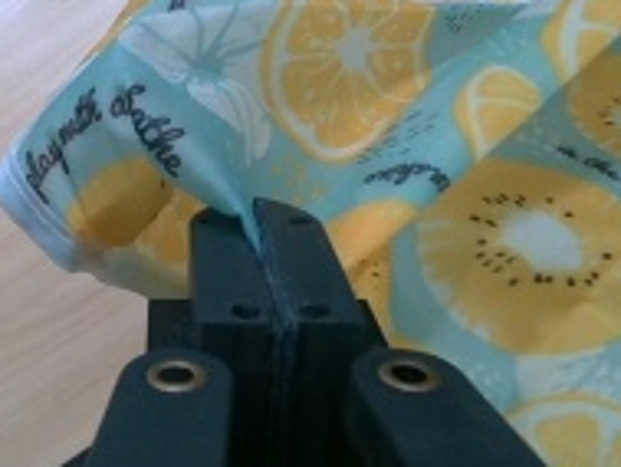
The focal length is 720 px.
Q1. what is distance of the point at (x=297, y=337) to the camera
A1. Around 81 millimeters.

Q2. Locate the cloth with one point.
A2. (x=136, y=179)

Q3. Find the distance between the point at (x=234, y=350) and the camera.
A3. Around 81 millimeters.

